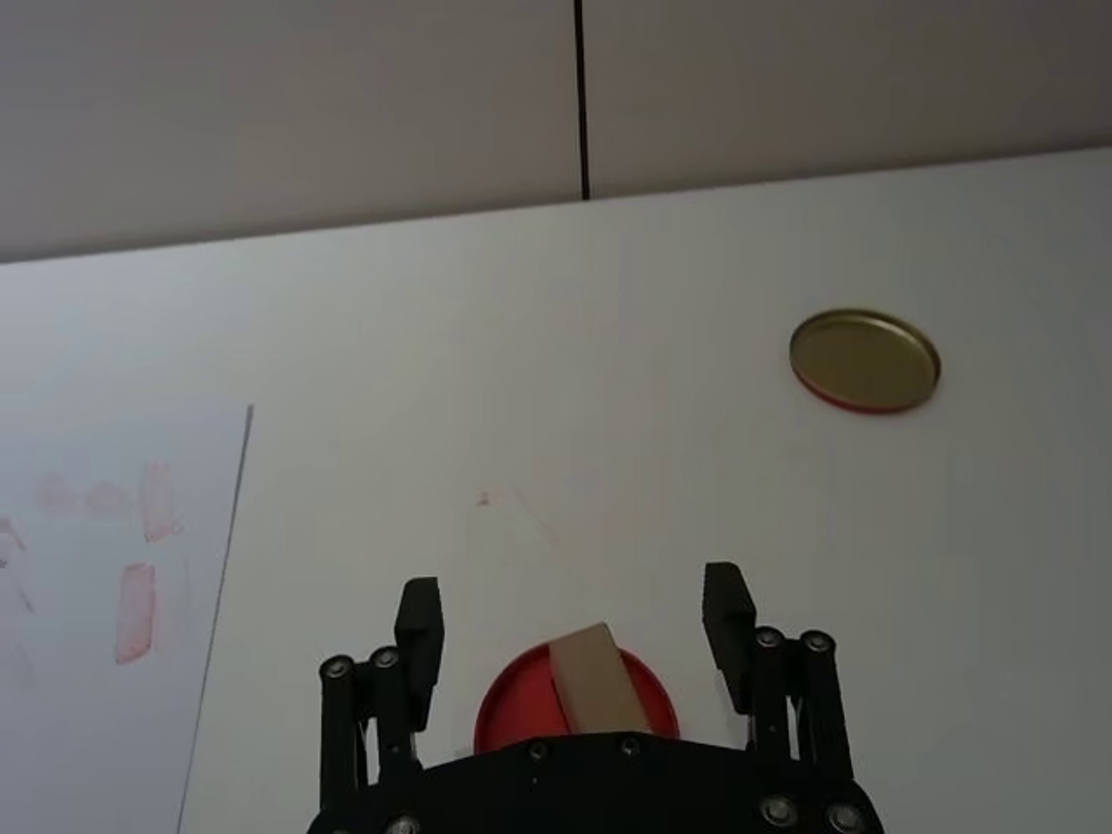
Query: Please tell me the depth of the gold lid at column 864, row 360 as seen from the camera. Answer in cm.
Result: 30.9
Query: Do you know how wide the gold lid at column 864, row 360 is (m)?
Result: 0.067
